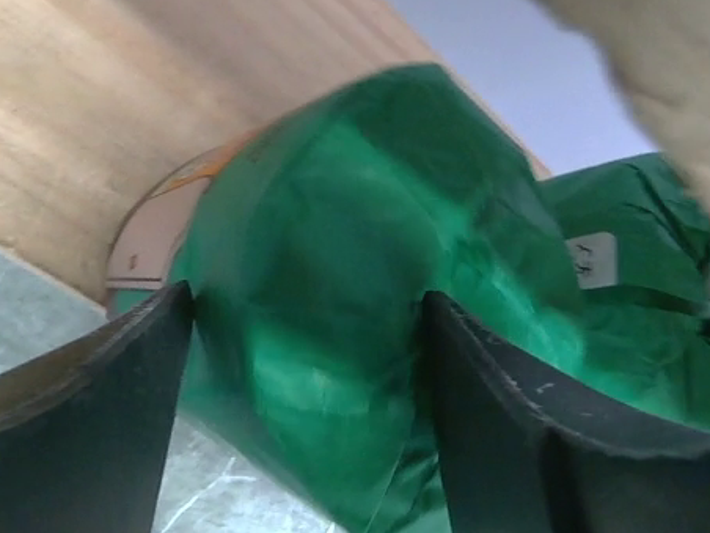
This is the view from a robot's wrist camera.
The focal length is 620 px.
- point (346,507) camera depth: 4.9 inches
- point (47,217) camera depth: 8.0 inches
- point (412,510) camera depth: 5.4 inches
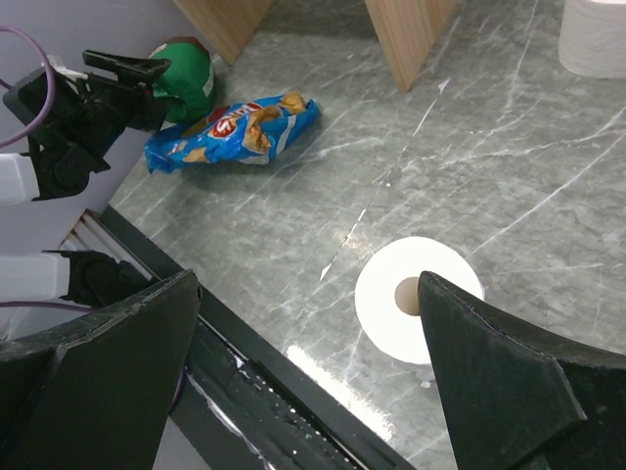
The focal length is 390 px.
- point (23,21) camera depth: 23.0 inches
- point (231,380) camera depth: 19.4 inches
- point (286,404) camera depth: 17.8 inches
